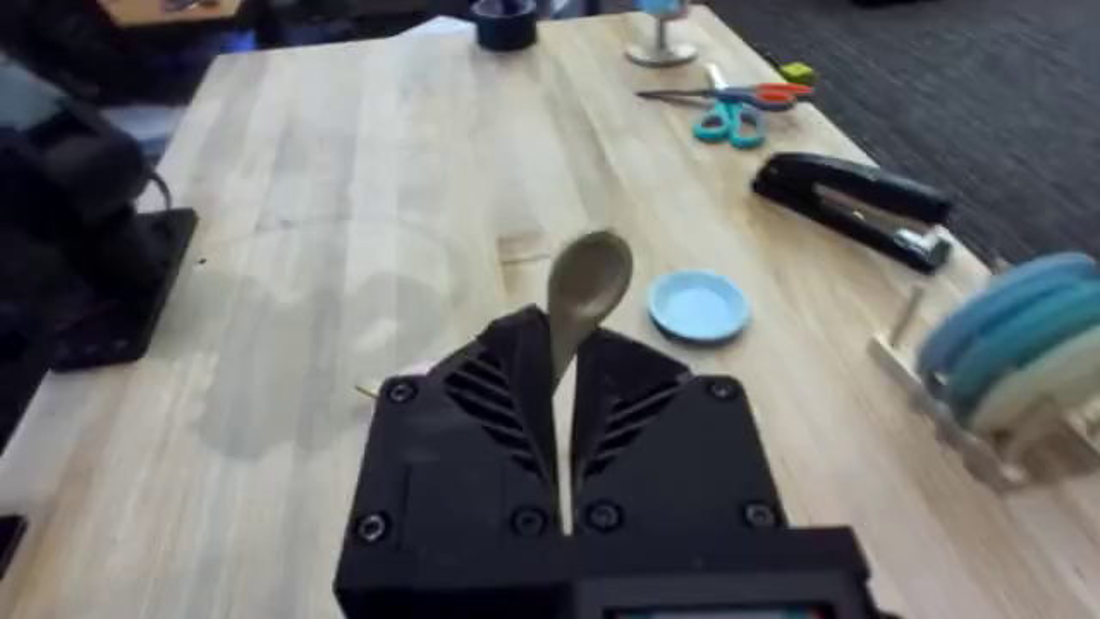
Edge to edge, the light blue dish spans 3.1 inches.
